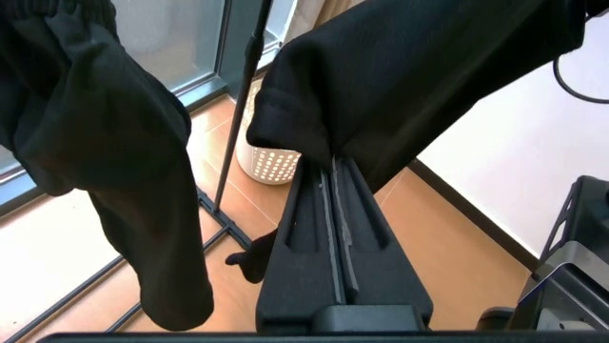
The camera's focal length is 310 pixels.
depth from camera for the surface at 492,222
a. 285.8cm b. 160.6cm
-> b
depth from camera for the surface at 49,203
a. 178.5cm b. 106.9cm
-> b
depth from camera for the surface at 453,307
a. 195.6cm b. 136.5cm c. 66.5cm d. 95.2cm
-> b
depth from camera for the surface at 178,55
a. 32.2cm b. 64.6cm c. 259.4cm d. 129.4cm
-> d
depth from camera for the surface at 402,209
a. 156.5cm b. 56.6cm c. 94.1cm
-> a
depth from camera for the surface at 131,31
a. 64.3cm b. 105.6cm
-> b
